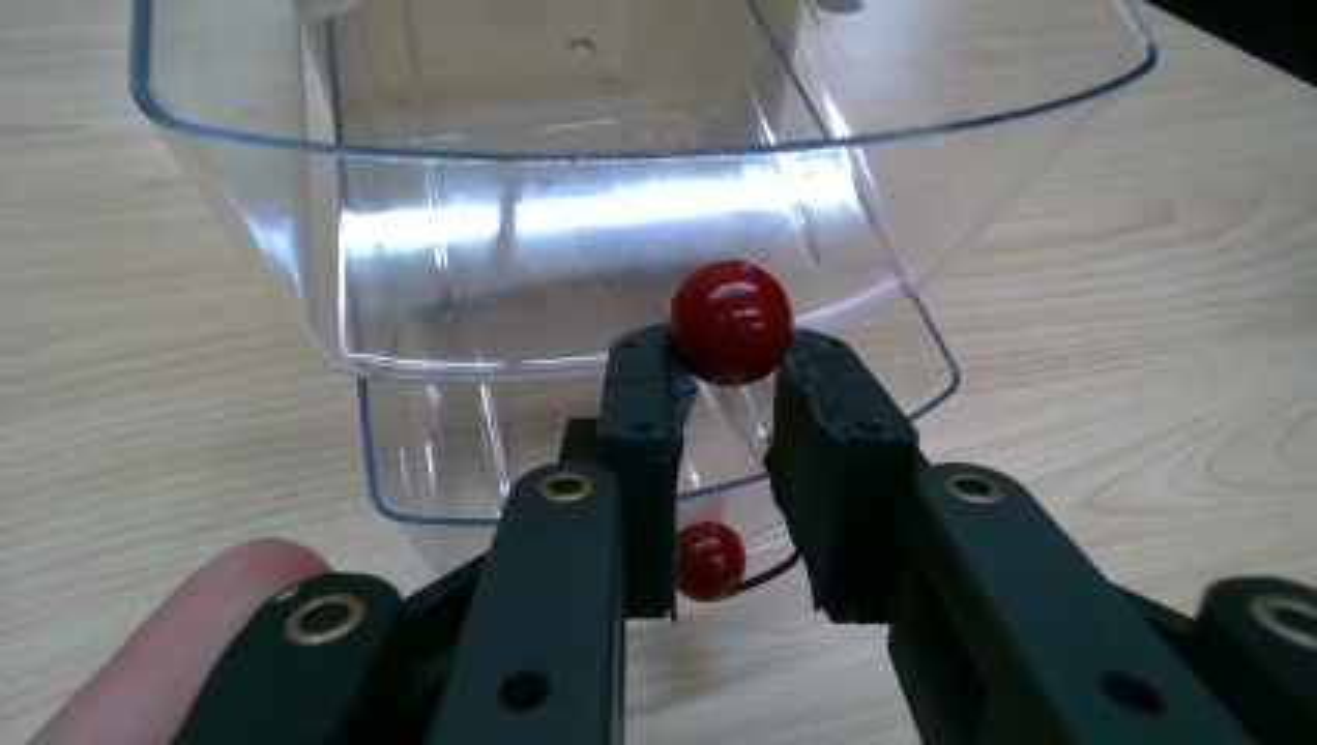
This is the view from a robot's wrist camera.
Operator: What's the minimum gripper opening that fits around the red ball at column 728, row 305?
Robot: Around 2.0 centimeters
